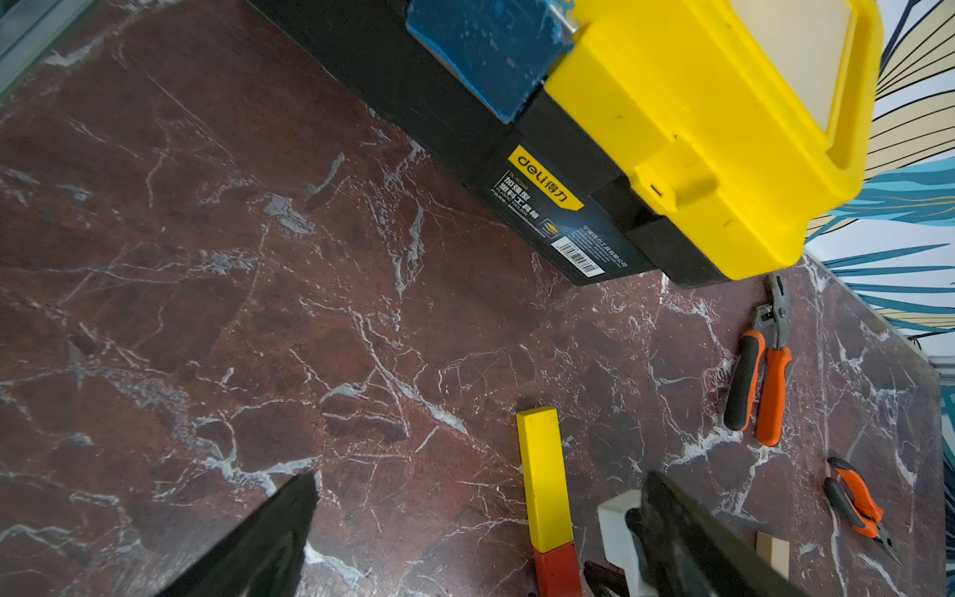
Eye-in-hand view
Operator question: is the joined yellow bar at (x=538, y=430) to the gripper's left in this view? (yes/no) no
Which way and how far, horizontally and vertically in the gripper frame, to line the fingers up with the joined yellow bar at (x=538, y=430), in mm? Go 47 mm right and 109 mm down.
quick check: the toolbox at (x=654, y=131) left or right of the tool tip Right, no doubt.
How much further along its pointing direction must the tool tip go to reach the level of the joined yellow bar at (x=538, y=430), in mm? Roughly 121 mm ahead of the tips.
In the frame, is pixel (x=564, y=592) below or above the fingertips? Pixel (x=564, y=592) appears below the fingertips in the frame.
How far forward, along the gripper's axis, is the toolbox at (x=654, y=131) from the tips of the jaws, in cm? I'd say 9.0 cm.
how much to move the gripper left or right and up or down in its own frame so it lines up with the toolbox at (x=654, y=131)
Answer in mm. Move the gripper 73 mm right and 83 mm up.
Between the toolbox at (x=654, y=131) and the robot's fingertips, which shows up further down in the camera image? The robot's fingertips are further down in the camera image.
